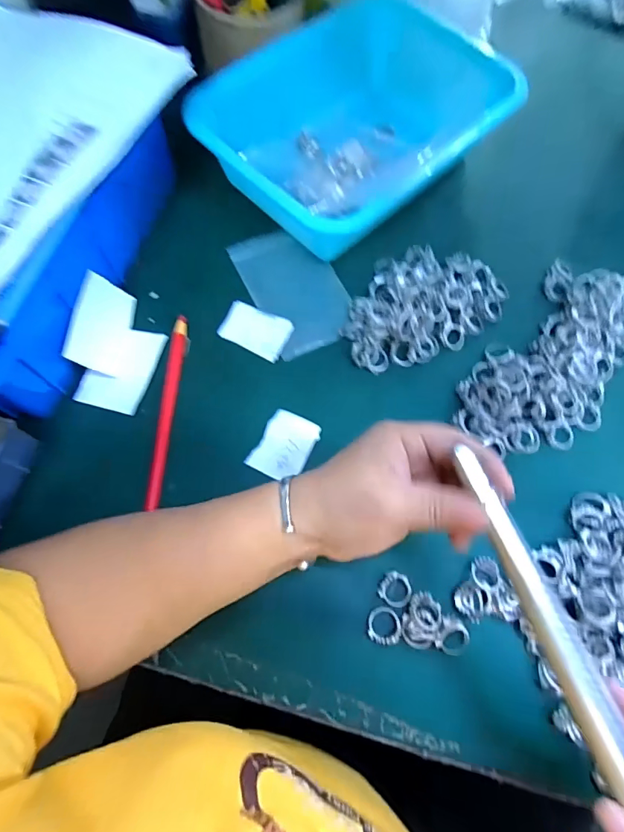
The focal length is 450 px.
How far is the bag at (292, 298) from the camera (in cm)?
39.7
